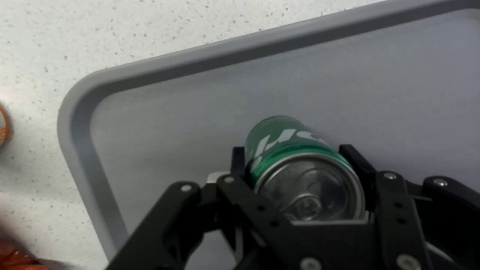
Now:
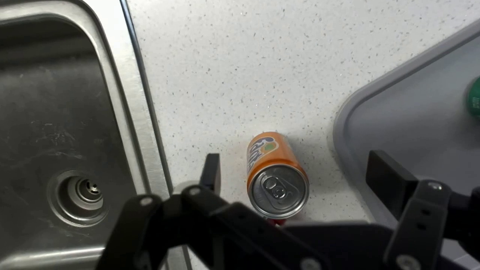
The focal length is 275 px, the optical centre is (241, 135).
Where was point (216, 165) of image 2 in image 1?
on the gripper
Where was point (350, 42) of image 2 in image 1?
[111, 6]
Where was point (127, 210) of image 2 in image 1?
on the gripper
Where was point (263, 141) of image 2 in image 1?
out of view
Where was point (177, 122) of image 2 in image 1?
out of view
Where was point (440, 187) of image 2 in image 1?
on the gripper
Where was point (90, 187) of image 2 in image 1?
out of view
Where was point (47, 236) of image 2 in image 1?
out of view
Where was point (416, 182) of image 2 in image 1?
on the gripper
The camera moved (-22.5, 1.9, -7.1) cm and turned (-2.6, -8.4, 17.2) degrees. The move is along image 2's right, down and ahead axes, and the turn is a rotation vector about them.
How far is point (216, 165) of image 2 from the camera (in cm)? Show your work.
In image 1: it moves with the camera, so can't triangulate
Depth: about 14.2 cm
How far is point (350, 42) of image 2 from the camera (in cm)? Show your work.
In image 1: (111, 6)
Lens distortion: small
Corrected for the turn = (111, 6) rotated by (2.6, 8.4, -17.2) degrees = (123, 36)
Disparity in x = 123 - 350 = -227 px
Pixels from centre = 123 - 241 = -118 px
Depth = (focal length * move right - pixels from centre * move ahead) / disparity = (275 * (-22.5) - (-118) * (-7.1)) / (-227) = (-6187.5 - 837.8) / (-227) = -7025.3 / (-227) = 30.9 cm
